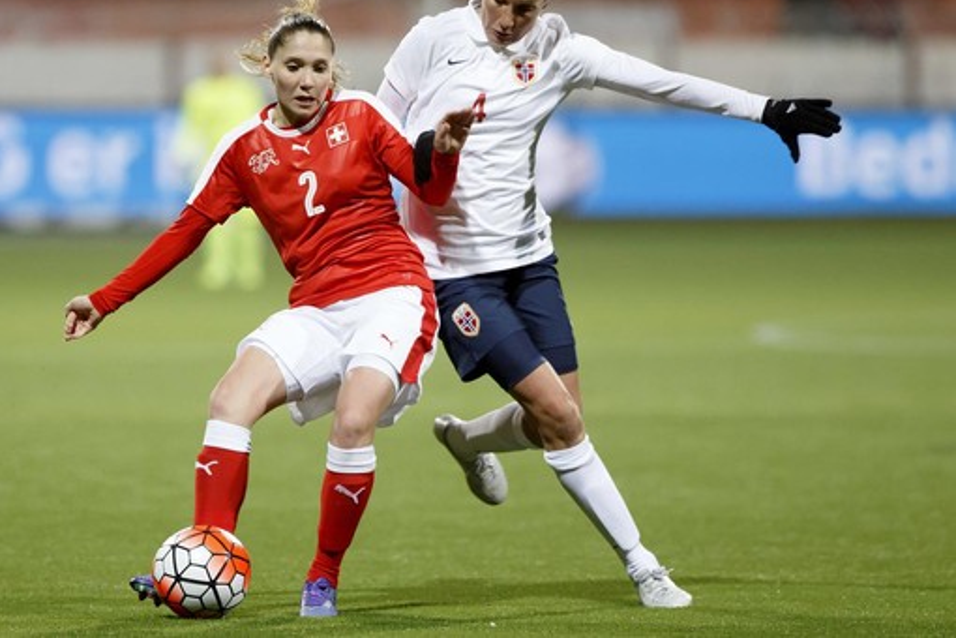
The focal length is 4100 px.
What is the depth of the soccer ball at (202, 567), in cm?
1211.7
